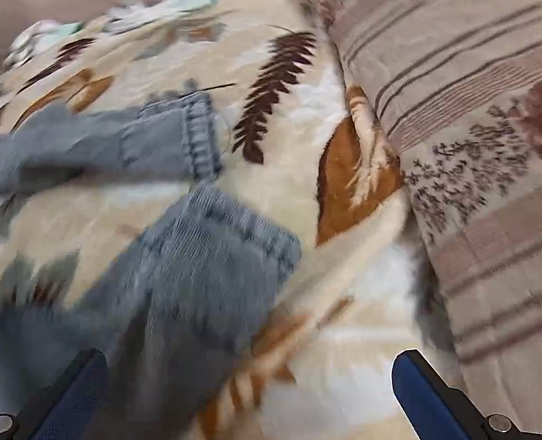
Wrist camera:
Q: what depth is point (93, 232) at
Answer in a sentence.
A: The range from the camera to point (93, 232) is 23.2 cm.
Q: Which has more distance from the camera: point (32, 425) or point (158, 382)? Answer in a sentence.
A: Checking point (158, 382) against point (32, 425), the farther from the camera turns out to be point (158, 382).
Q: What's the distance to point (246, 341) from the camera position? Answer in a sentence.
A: Relative to the camera, point (246, 341) sits at a depth of 17.1 cm.
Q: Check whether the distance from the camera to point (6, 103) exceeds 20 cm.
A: yes
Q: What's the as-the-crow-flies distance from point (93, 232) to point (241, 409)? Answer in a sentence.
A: The direct distance between point (93, 232) and point (241, 409) works out to 16.6 cm.
